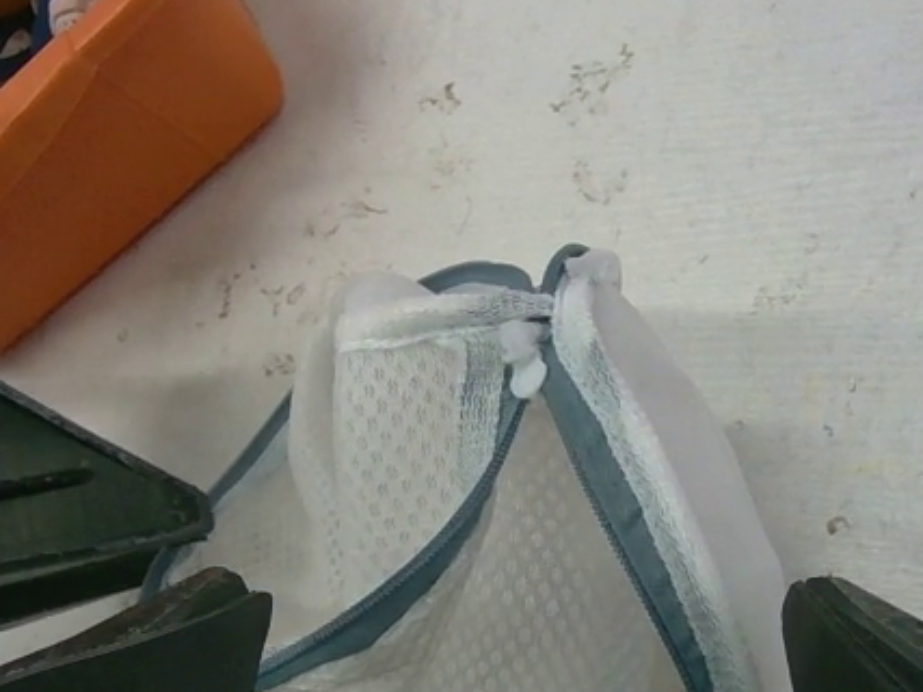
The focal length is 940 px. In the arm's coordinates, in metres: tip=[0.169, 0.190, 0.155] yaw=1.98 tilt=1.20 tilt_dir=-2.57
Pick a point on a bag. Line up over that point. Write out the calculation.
Bag: at (489, 522)
Where the gripper would land: (731, 673)
Offset right in the picture ≈ -0.015 m
Offset up in the picture ≈ 0.018 m
Picture right, in the arm's axes = (cos(yaw), sin(yaw)) = (cos(1.98), sin(1.98)) = (-0.398, 0.917)
Picture up, in the arm's axes = (-sin(yaw), cos(yaw)) = (-0.917, -0.398)
Move = offset right × picture right + offset up × picture up = -0.015 × (-0.398, 0.917) + 0.018 × (-0.917, -0.398) = (-0.011, -0.021) m
Target = tip + move = (0.169, 0.190) + (-0.011, -0.021) = (0.158, 0.169) m
Length of the move = √((-0.011)² + (-0.021)²) = 0.024 m
Lined up before moving (within 0.02 m)? 0.024 ≥ 0.02, so no
